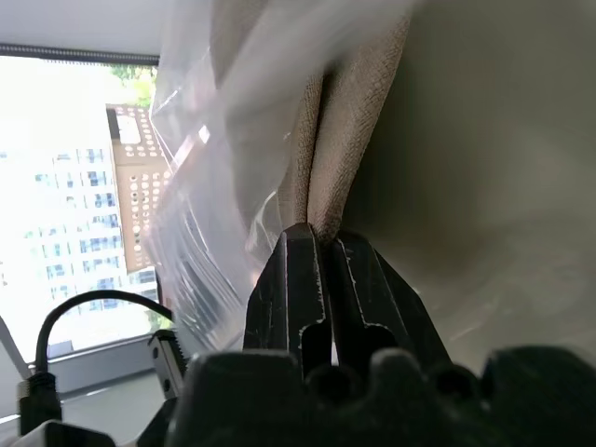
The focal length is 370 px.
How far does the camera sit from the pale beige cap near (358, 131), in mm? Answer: 87 mm.
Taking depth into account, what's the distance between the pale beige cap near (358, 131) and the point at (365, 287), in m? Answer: 0.037 m.
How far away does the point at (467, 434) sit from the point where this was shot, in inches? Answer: 1.8 in.
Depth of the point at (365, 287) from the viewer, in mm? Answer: 71 mm.
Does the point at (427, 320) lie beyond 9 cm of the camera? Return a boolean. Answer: False
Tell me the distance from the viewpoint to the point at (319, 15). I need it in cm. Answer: 13.1 cm.
